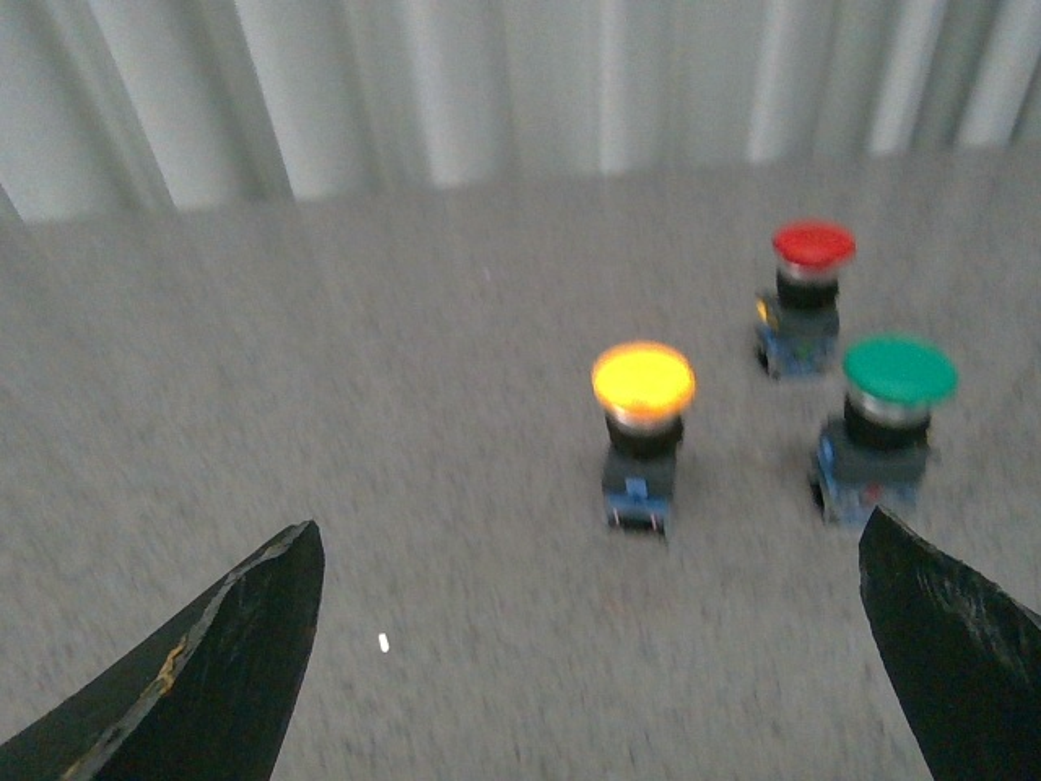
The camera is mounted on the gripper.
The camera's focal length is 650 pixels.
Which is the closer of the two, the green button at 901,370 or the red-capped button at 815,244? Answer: The green button.
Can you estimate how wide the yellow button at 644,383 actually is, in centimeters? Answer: 3.8 cm.
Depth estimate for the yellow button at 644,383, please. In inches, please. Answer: 9.5 in.
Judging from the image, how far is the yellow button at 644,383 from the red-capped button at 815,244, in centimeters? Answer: 13.6 cm.
